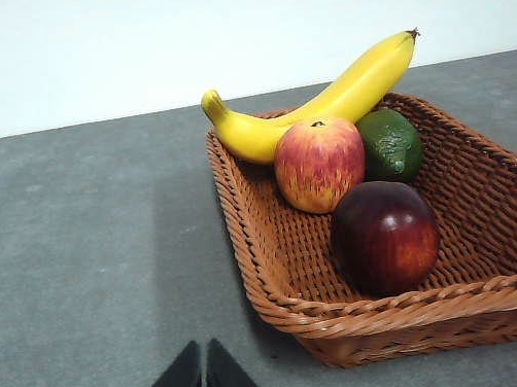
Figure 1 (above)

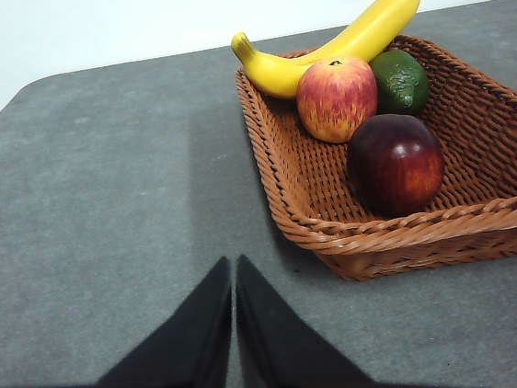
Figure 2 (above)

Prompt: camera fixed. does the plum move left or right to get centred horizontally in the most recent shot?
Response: Left.

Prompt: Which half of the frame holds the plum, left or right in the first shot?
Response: Right.

